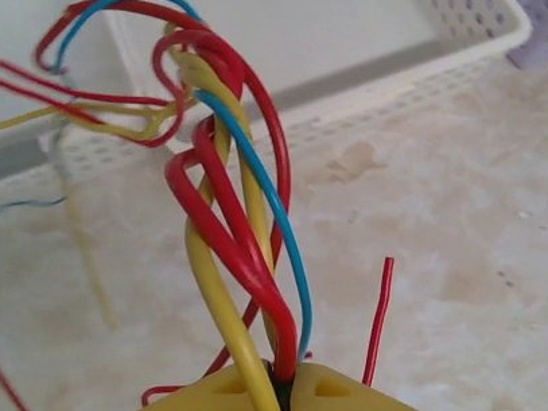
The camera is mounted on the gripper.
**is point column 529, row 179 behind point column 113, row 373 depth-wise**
yes

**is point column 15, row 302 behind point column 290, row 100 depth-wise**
no

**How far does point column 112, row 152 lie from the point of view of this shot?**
around 35.6 cm

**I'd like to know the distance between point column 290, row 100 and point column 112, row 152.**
around 14.1 cm

